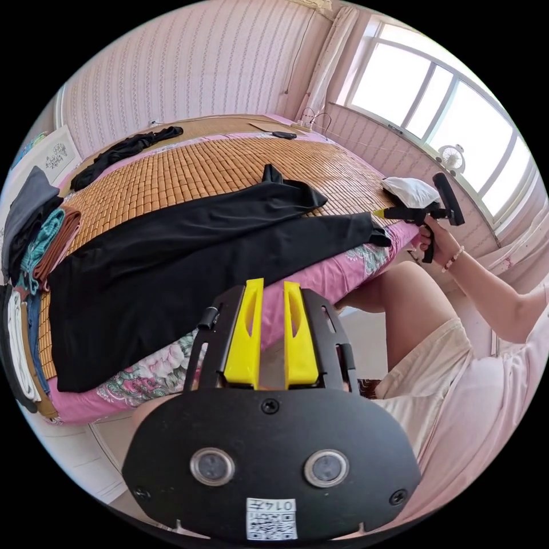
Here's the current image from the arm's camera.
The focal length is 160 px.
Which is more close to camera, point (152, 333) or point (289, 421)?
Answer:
point (289, 421)
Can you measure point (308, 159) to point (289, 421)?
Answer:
974 mm
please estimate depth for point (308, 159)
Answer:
713 mm
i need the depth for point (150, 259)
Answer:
275 mm
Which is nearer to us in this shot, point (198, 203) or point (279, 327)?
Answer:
point (279, 327)
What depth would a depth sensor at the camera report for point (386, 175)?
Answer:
1300 mm
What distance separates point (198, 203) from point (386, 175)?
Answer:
1918 mm
